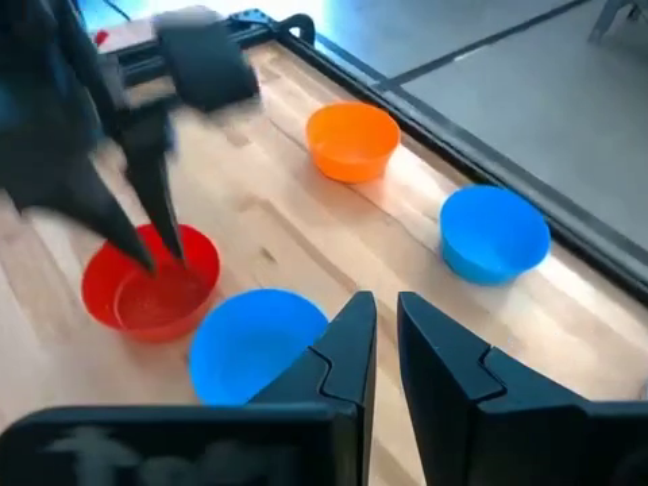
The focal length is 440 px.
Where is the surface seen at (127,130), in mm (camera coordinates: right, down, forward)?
(-104, -60, 240)

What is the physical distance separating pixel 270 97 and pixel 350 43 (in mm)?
1996

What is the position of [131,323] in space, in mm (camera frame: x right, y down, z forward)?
(-179, 75, 423)

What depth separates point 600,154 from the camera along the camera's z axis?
6.478 ft

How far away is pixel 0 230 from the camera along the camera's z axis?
19.26 inches

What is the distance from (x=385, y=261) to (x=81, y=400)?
1.017ft

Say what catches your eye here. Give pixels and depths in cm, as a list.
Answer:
- red bowl [150, 282]: 45.2 cm

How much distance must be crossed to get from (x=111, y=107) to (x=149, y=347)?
0.250m

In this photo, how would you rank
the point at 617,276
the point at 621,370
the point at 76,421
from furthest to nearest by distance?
the point at 617,276, the point at 621,370, the point at 76,421

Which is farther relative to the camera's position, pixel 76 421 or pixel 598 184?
pixel 598 184

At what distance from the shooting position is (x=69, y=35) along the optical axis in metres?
0.216

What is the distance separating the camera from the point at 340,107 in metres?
0.581

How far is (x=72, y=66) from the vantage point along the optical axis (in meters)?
0.216

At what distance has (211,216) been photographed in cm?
51.3

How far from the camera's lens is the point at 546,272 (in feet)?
1.582

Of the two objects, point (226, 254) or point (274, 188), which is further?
point (274, 188)

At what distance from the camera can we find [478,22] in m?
2.695

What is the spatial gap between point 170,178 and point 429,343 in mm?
520
